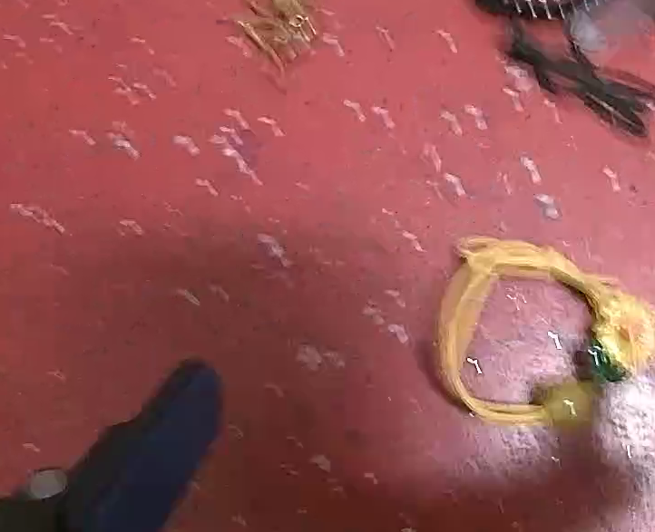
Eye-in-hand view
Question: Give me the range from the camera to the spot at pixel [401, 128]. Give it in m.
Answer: 0.173 m.

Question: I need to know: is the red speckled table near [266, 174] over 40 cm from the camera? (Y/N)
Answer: N

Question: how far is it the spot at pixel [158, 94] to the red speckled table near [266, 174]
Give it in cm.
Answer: I'd say 5.5 cm.

